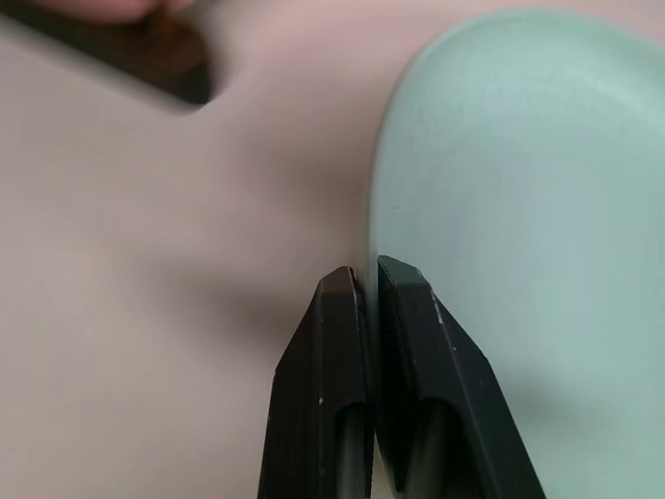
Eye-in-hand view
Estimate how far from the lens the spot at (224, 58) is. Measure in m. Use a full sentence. From the look of it, the spot at (224, 58) is 0.161m from the camera.
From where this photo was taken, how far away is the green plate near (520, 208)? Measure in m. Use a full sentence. From the viewpoint of this photo, the green plate near (520, 208) is 0.130m away.
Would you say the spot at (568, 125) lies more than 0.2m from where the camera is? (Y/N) N
